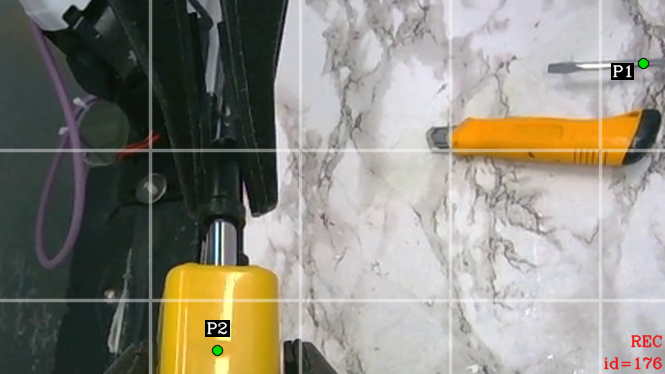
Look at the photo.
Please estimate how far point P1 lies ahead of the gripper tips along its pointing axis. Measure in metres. 0.286 m
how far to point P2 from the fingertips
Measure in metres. 0.041 m
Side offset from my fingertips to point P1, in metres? right by 0.271 m
